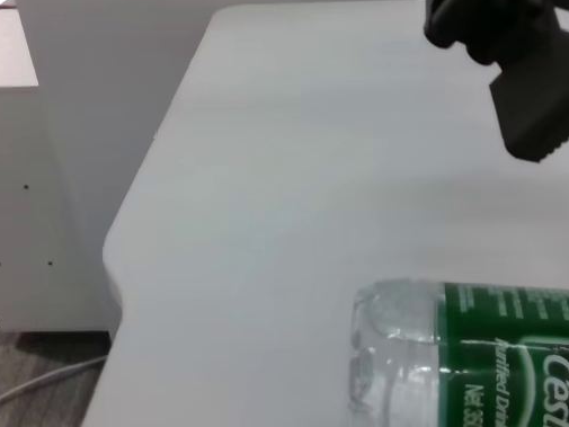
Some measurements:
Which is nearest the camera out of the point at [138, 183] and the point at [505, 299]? the point at [505, 299]
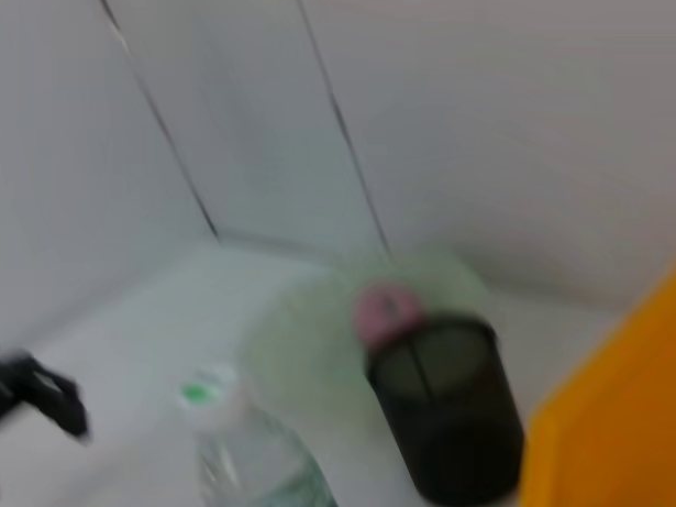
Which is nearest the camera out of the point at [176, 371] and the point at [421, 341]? the point at [421, 341]
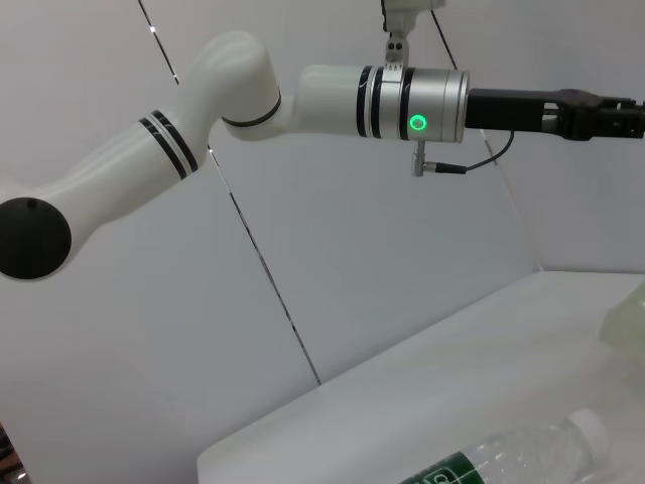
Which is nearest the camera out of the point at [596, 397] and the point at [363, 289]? the point at [596, 397]
